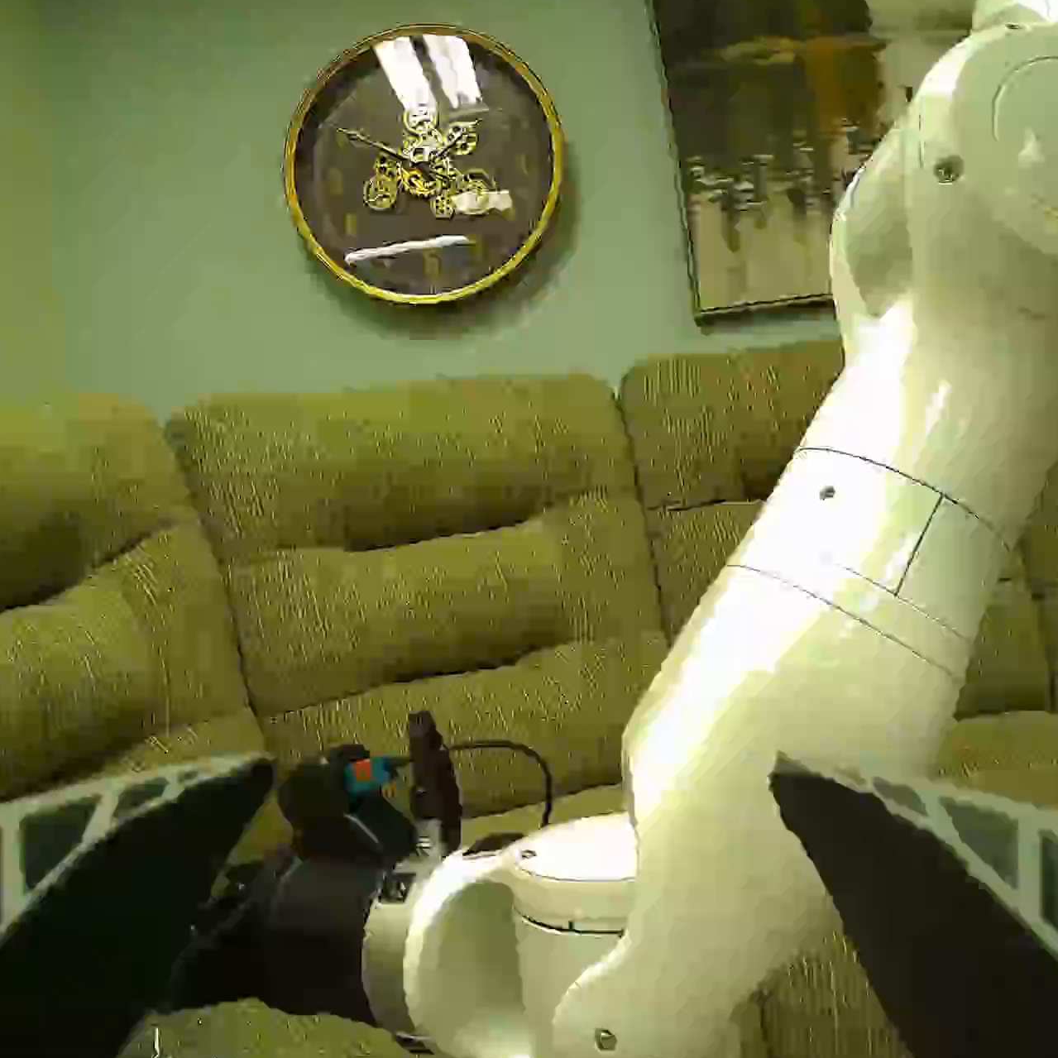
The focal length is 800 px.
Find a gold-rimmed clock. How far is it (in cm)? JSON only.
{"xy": [422, 144], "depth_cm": 165.7}
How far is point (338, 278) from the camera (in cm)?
167.0
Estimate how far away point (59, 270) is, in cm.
177.9
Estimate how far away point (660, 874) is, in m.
0.244
